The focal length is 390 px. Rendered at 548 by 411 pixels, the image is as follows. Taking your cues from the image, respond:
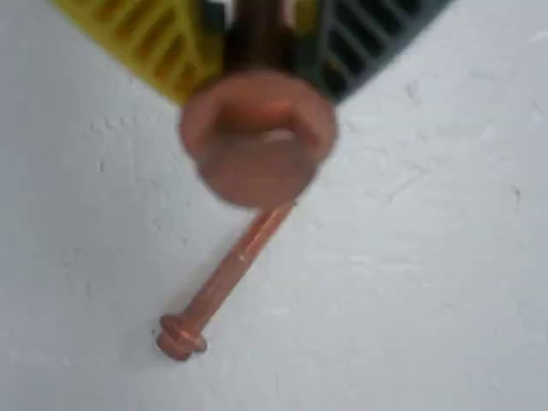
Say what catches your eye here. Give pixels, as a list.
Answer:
- loose bolt (227, 278)

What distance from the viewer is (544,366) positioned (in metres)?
0.219
